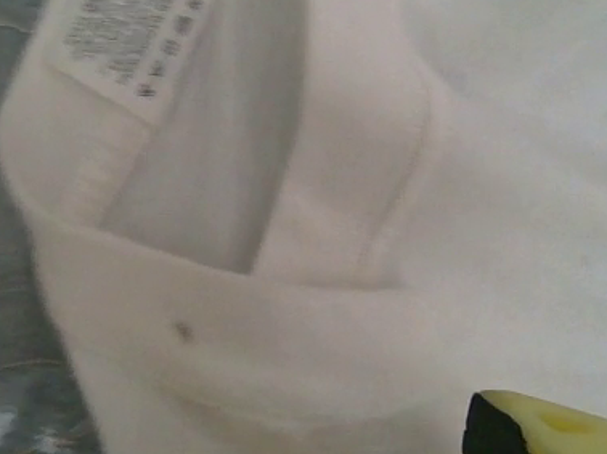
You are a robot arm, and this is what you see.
### State whether the white cloth near (427, 182) lies to the right or left of the small label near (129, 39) as seen in the image.
[A] right
[B] left
A

### Considering only up and down in the image, which one takes the gripper toward the white cloth near (427, 182)?
[A] down
[B] up
B

### Toward the small label in the image: is the white cloth near (427, 182) moved up or down?
[A] up
[B] down
A

